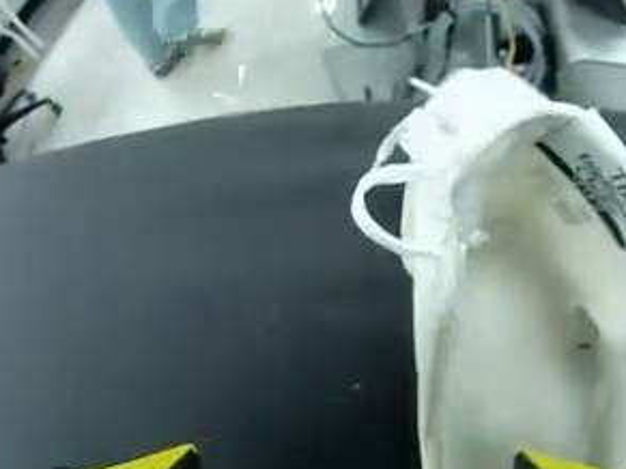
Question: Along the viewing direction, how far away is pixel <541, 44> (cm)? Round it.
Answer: I'd estimate 90 centimetres.

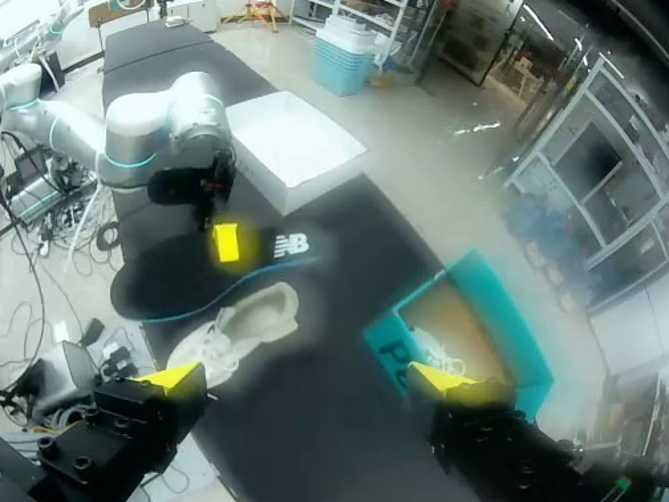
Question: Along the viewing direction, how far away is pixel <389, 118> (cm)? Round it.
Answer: I'd estimate 250 centimetres.

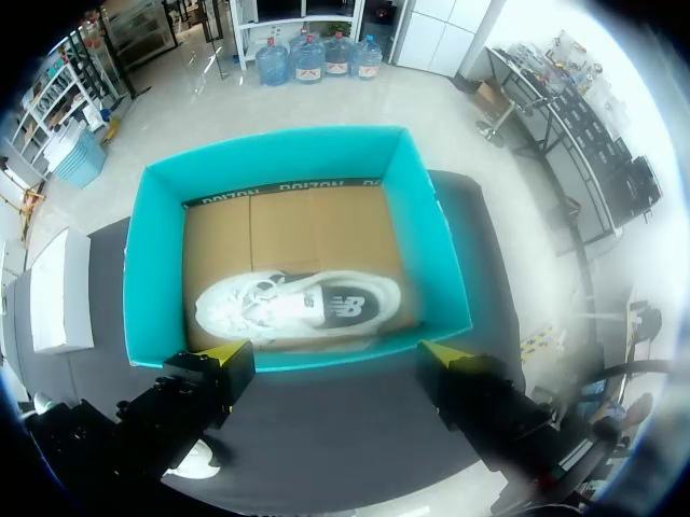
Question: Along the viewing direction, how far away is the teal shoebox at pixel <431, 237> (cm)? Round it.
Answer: I'd estimate 29 centimetres.

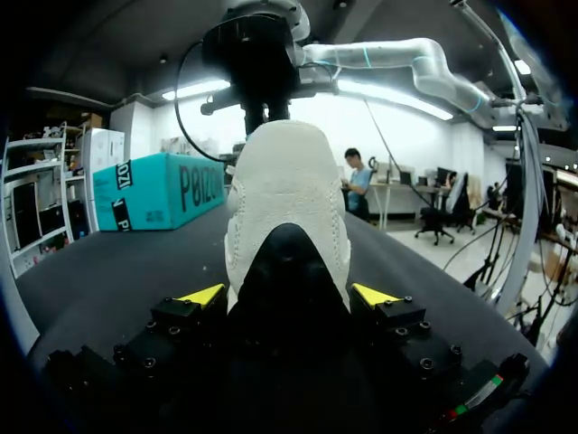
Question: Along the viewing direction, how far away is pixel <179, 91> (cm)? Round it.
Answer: I'd estimate 226 centimetres.

